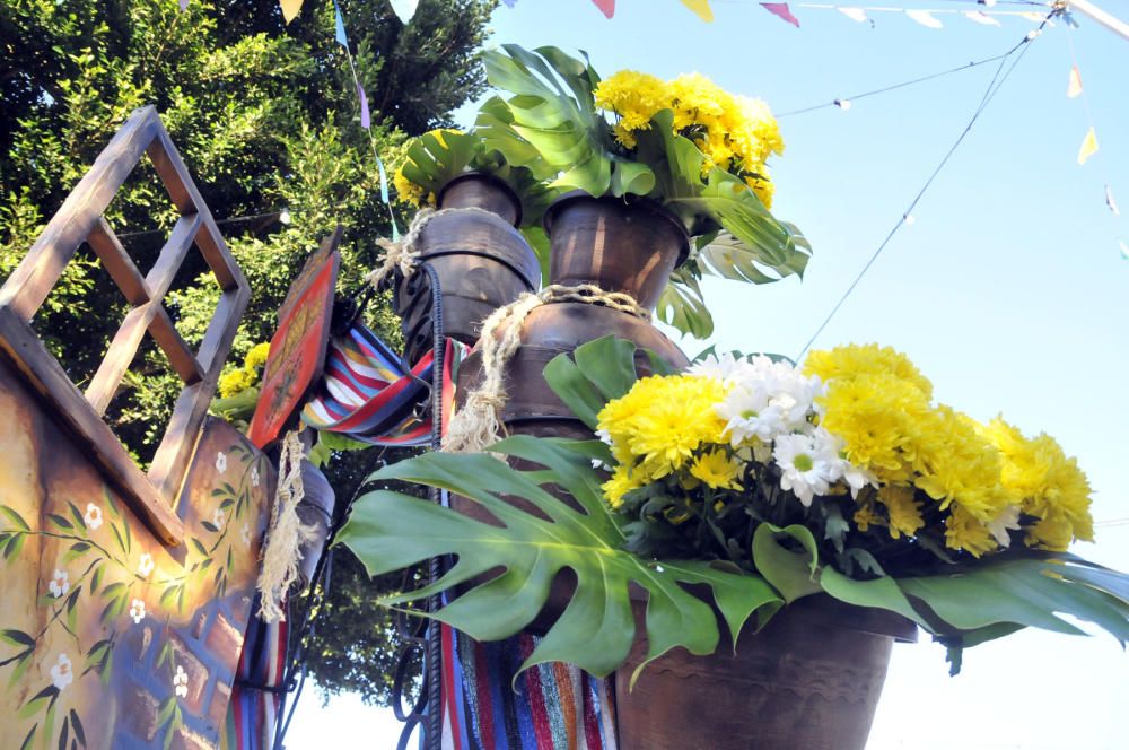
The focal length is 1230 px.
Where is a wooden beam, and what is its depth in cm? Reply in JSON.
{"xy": [197, 399], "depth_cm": 217.2}
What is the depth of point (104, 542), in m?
1.878
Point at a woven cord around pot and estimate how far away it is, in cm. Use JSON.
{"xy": [499, 354], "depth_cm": 186.2}
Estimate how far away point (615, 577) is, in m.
1.377
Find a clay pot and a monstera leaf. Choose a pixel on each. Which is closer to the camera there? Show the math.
Clay pot: pixel (467, 263), depth ≈ 235.1 cm
Monstera leaf: pixel (542, 558), depth ≈ 136.7 cm
Compare the depths: 136.7 < 235.1
Answer: monstera leaf
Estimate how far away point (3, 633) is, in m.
1.676
